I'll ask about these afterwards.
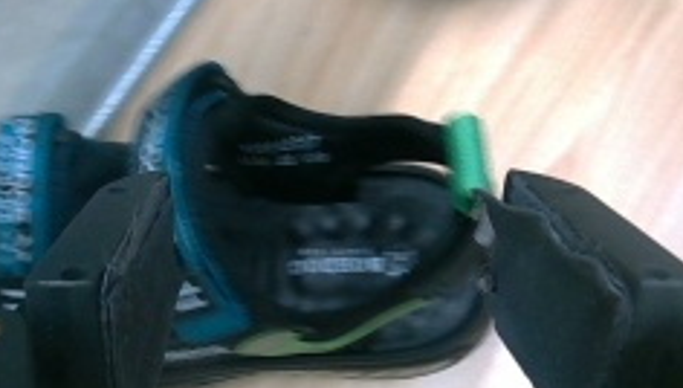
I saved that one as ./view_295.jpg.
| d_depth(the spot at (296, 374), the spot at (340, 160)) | 4.5 cm |
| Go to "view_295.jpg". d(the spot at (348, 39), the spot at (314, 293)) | 13.0 cm |
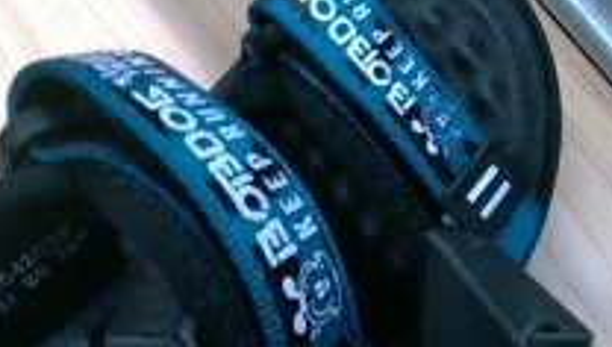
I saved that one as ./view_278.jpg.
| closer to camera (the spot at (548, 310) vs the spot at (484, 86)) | the spot at (548, 310) |
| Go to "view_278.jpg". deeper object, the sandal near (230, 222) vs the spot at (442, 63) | the spot at (442, 63) |
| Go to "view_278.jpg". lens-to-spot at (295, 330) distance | 9.2 cm |
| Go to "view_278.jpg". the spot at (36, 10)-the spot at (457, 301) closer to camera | the spot at (457, 301) |
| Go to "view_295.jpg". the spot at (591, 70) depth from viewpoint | 25.6 cm |
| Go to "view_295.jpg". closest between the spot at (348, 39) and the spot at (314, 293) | the spot at (314, 293) |
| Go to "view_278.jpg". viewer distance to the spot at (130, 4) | 17.6 cm |
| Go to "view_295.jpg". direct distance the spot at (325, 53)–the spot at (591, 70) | 10.4 cm |
